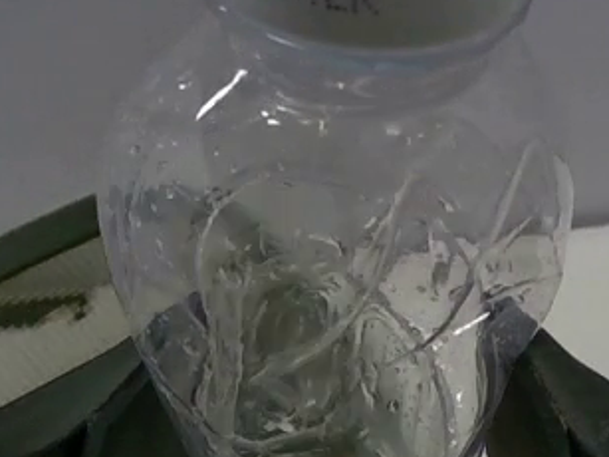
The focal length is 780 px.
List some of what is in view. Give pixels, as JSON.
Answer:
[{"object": "clear crinkled plastic bottle", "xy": [336, 316]}]

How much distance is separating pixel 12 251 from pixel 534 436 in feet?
1.173

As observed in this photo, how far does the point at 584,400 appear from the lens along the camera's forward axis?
0.089 metres

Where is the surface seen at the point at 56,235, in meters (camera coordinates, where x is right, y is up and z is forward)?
(-0.123, -0.003, 0.403)

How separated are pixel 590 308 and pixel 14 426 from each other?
62.8cm

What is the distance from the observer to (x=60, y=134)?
0.629 meters

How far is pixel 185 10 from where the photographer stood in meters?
0.537

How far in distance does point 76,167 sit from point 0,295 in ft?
0.871

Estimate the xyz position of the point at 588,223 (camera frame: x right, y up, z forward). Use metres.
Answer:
(0.264, 0.005, 0.703)

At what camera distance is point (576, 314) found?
64.9cm

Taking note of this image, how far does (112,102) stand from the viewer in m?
0.602

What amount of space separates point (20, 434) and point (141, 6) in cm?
49.1

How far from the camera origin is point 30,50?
0.567 meters

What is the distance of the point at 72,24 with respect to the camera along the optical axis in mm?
549

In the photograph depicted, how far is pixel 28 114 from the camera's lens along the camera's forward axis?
61.3 cm
